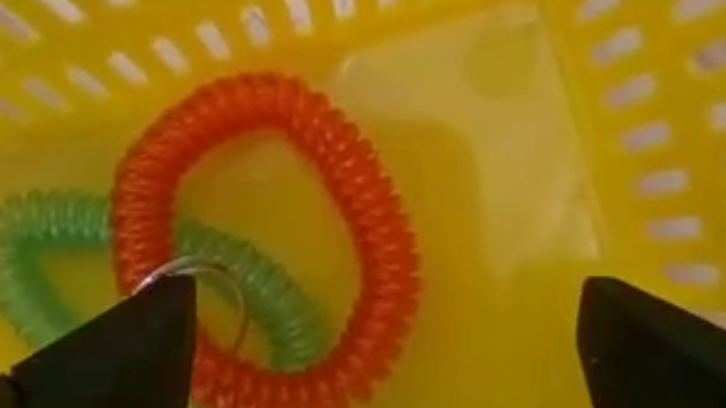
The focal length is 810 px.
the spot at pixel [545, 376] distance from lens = 0.136m
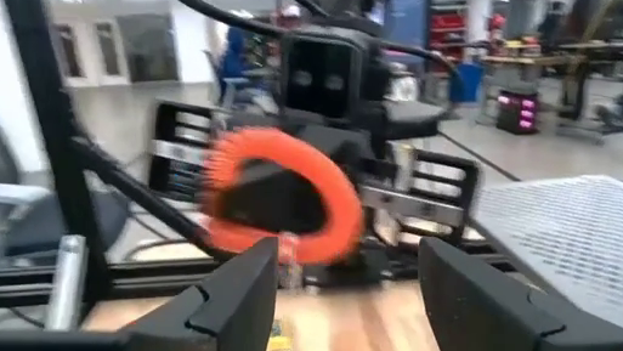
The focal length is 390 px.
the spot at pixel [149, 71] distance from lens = 4.875m
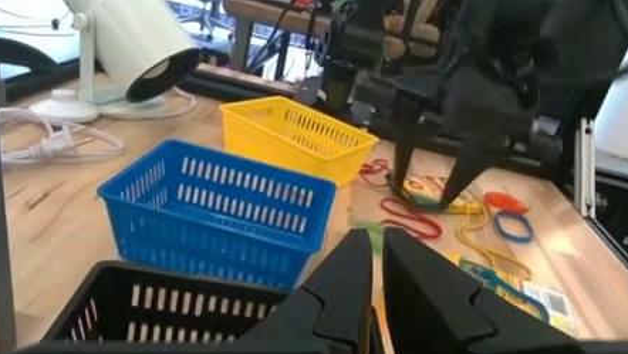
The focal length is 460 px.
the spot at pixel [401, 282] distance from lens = 0.084m
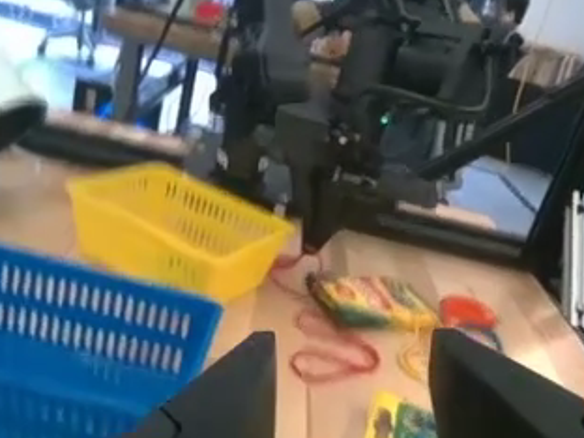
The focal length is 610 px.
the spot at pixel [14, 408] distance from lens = 0.273m
